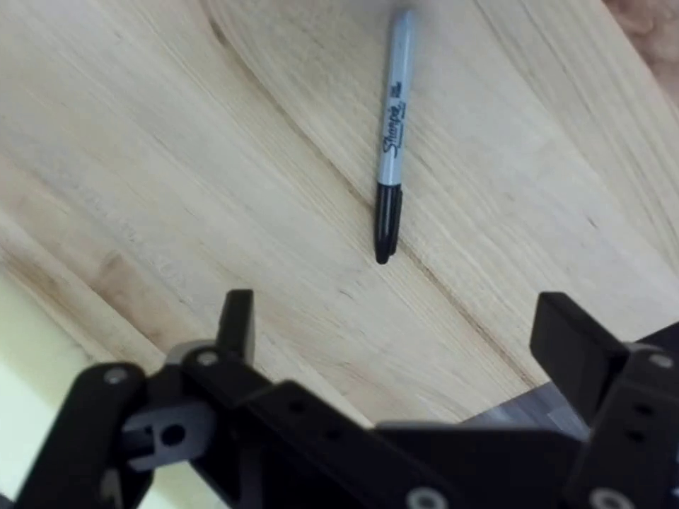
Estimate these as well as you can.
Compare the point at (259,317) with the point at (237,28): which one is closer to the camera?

point at (237,28)

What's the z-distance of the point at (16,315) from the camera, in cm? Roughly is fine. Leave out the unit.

35

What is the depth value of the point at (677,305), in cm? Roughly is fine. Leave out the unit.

30

